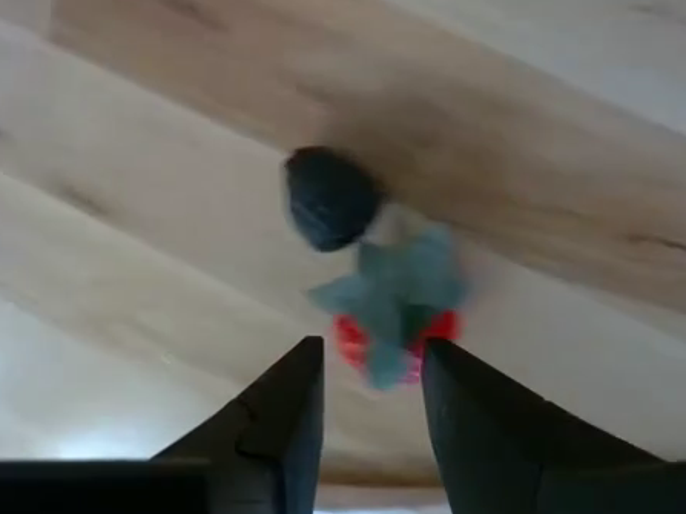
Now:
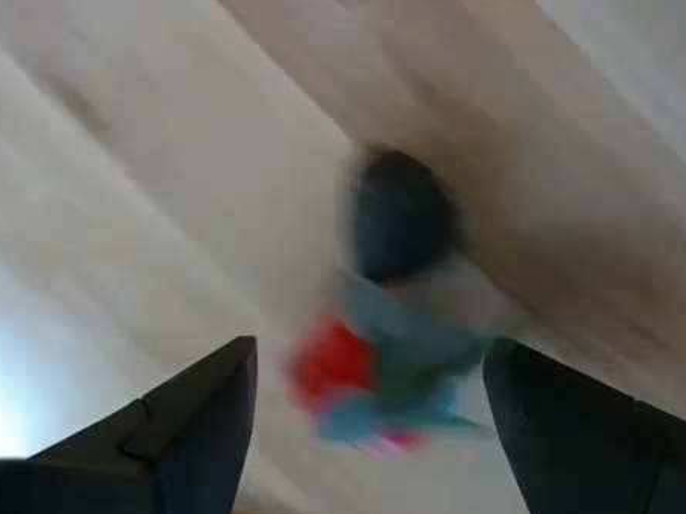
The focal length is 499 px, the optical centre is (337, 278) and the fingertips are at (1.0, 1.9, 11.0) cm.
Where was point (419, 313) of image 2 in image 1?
[375, 262]
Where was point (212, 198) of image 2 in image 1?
[202, 234]
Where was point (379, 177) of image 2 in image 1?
[299, 170]
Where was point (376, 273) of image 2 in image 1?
[328, 248]
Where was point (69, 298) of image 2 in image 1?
[130, 342]
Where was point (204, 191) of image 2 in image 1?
[194, 230]
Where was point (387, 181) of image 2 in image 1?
[306, 173]
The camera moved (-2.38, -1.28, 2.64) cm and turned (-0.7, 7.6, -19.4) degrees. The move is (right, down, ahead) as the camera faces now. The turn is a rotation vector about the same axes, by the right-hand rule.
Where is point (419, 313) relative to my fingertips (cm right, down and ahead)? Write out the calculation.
Match in image 1: (375, 262)
Lens distortion: small
Corrected for the turn = (375, 262) rotated by (0.7, -7.6, 19.4) degrees = (314, 258)
Parallax in x = 314 − 419 = -105 px
Pixels from centre = 314 − 337 = -23 px
Depth = (focal length × move right − pixels from centre × move ahead) ÷ parallax = (499 × (-2.38) − (-23) × 2.64) ÷ (-105) = (-1187.62 − (-60.72)) ÷ (-105) = -1126.9 ÷ (-105) = 10.7 cm
Right of the camera = (x − centre x) × depth ÷ focal length = (419 − 337) × 10.7 ÷ 499 = 1.8 cm
Down from the camera = (y − centre y) × depth ÷ focal length = (313 − 278) × 10.7 ÷ 499 = 0.8 cm
Offset = (right, down, depth) − fingertips = (1.8, 0.8, 10.7) − (1.0, 1.9, 11.0) = (0.8, -1.1, -0.3) cm
Would closing now pinch that exact spot? maybe
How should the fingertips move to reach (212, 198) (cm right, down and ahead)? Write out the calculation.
Match in image 1: (202, 234)
Lens distortion: small
Corrected for the turn = (202, 234) rotated by (0.7, -7.6, 19.4) degrees = (154, 170)
Parallax in x = 154 − 212 = -58 px
Pixels from centre = 154 − 337 = -183 px
Depth = (focal length × move right − pixels from centre × move ahead) ÷ parallax = (499 × (-2.38) − (-183) × 2.64) ÷ (-58) = (-1187.62 − (-483.12)) ÷ (-58) = -704.5 ÷ (-58) = 12.1 cm
Right of the camera = (x − centre x) × depth ÷ focal length = (212 − 337) × 12.1 ÷ 499 = -3.0 cm
Down from the camera = (y − centre y) × depth ÷ focal length = (198 − 278) × 12.1 ÷ 499 = -1.9 cm
Offset = (right, down, depth) − fingertips = (-3.0, -1.9, 12.1) − (1.0, 1.9, 11.0) = (-4.0, -3.8, 1.1) cm
Would closing now pinch that exact spot? no
